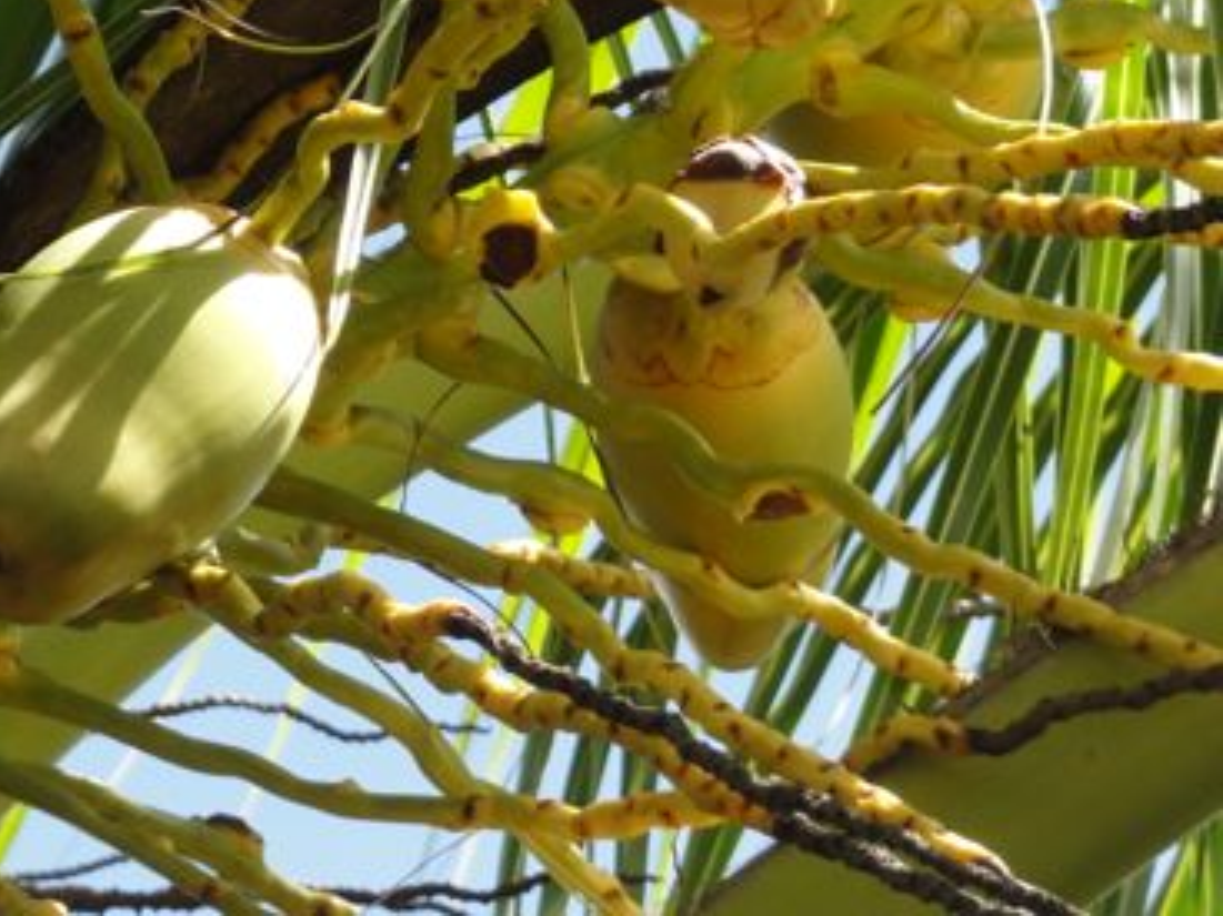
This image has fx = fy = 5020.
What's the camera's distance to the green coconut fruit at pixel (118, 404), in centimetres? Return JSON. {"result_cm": 127.3}
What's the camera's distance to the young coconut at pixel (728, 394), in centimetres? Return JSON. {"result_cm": 149.9}
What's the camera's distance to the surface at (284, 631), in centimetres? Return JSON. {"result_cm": 141.9}
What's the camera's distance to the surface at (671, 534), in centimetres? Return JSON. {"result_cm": 151.2}
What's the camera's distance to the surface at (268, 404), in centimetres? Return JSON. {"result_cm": 129.6}
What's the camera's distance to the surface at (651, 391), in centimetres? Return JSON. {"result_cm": 151.4}
